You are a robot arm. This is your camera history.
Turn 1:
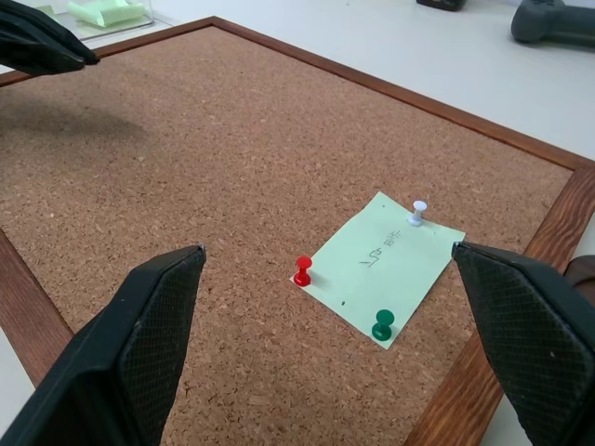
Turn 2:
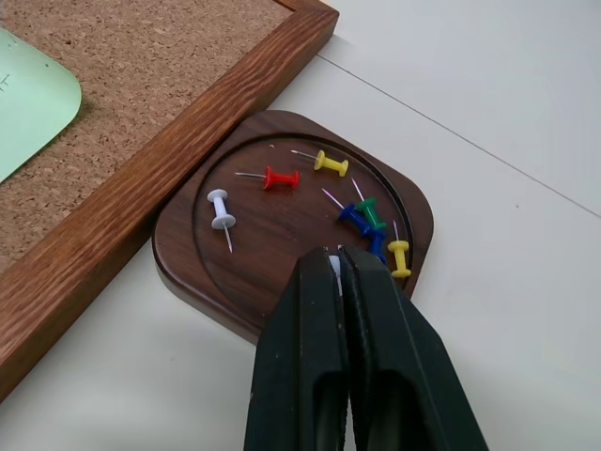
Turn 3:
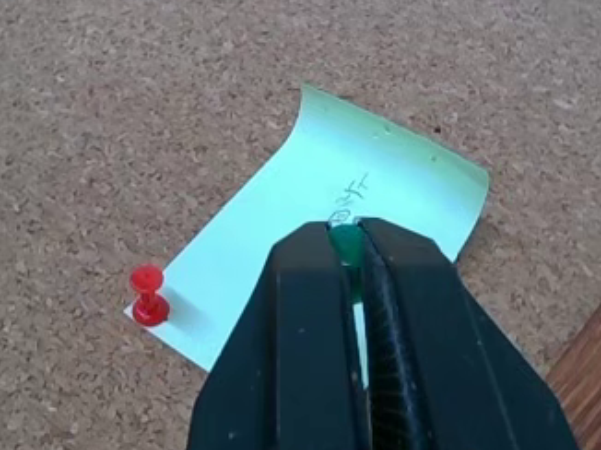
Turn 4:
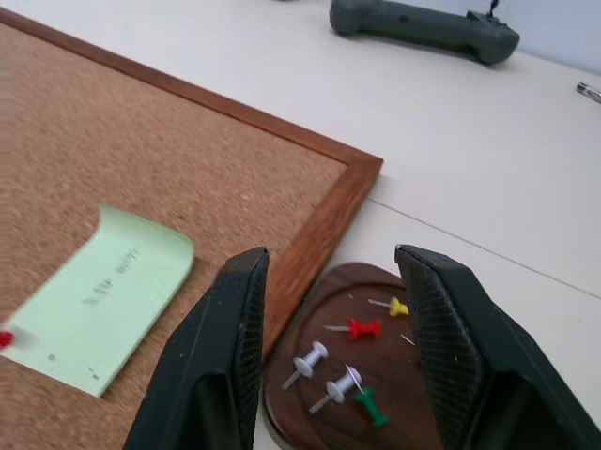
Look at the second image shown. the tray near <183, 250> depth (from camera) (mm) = 116
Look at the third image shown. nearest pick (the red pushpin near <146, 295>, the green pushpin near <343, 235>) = green pushpin
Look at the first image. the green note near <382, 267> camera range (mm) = 164
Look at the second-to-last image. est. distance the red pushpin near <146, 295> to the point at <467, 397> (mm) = 90
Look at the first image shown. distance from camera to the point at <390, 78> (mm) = 315
